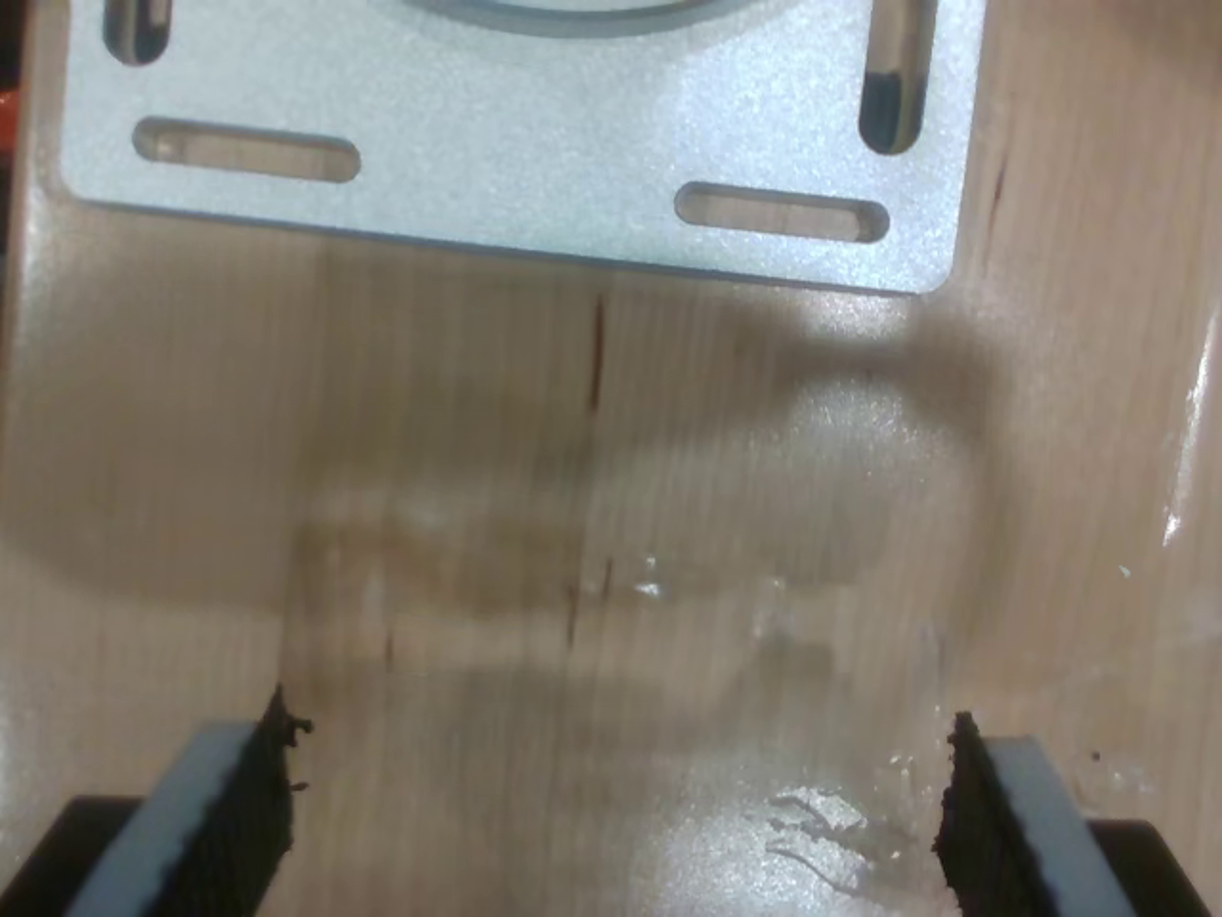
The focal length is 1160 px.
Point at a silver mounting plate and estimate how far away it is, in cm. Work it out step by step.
Location: (516, 132)
Opposite edges: (67, 72), (965, 147)
Size in pixels = √((965 − 67)² + (147 − 72)²) = 901 px
Real size ≈ 13.1 cm
Distance from the camera = focal length × real size ÷ size in pixels = 1160 × 13.1 ÷ 901 = 16.9 cm
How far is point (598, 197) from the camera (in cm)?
17.4
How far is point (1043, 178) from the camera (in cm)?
18.1
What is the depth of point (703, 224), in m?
0.18
